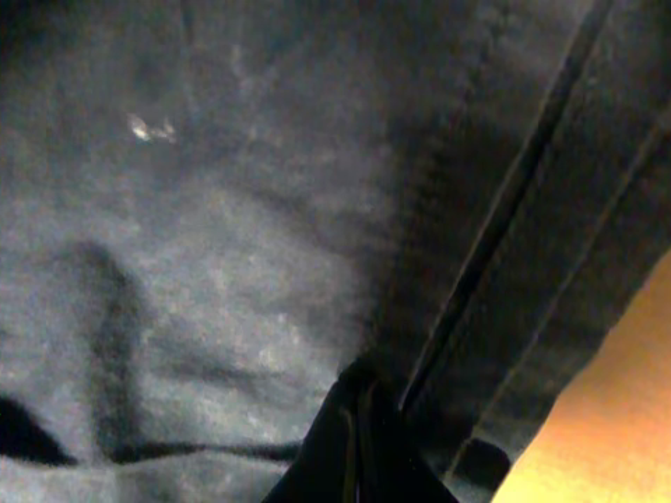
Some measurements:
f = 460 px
Need depth of the surface at (326,370) from the camera. 0.094 m.
Calculate the distance from the surface at (288,256) to the surface at (291,389). 0.030 m.
What's the camera depth reading for the surface at (478,234)? 0.081 m.
In this photo, does the surface at (92,76) lie less than 0.1 m from the point the shot was taken from? (Y/N) Y.
How far apart, point to point, are the surface at (326,370) and the surface at (597,370)? 0.052 m.
What's the camera depth reading for the surface at (213,73)? 0.075 m.
camera to the surface at (597,370) distance pls 0.082 m.
Does the surface at (288,256) fall at a range of less than 0.2 m from the camera? (Y/N) Y.
